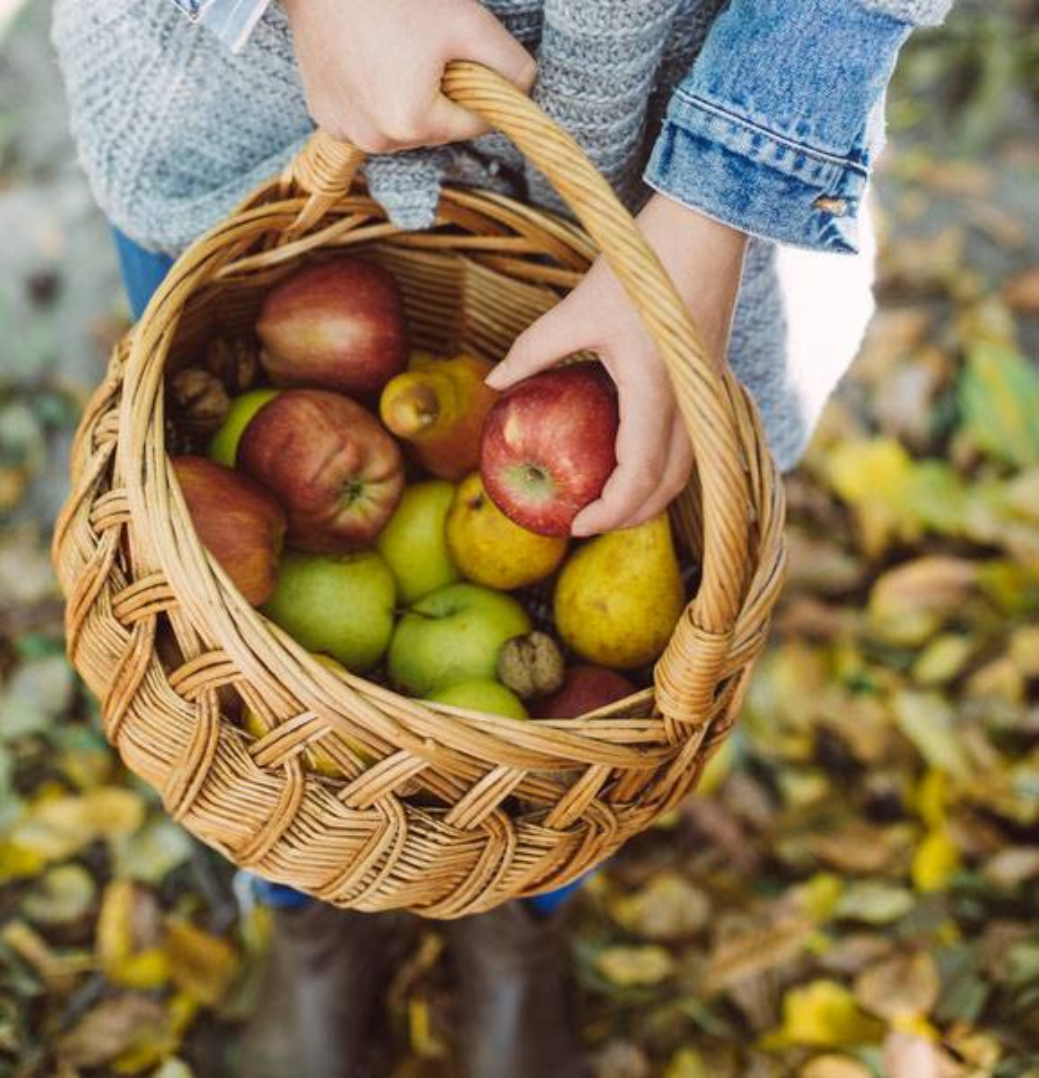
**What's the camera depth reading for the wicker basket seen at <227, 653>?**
77.1 centimeters

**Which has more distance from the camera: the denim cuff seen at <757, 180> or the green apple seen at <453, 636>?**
the green apple

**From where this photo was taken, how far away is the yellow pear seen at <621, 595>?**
90.4 centimeters

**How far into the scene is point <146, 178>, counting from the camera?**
91.2 centimeters

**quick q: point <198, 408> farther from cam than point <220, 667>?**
yes

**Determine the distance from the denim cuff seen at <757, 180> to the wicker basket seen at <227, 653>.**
31.2 centimeters

